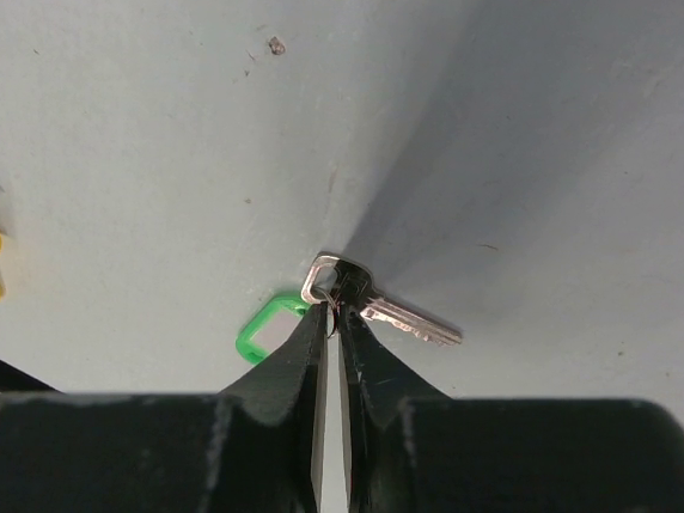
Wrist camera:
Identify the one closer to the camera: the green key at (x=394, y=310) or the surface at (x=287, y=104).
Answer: surface at (x=287, y=104)
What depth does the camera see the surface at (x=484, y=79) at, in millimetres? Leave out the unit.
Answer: 104
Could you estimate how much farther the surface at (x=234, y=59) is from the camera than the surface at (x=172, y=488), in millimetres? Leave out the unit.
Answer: 87
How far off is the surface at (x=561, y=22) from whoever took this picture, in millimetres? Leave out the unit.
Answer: 94
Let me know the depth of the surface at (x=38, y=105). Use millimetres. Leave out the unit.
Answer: 144
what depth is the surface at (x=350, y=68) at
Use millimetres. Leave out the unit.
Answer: 111
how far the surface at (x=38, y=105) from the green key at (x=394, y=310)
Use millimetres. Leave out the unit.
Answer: 130
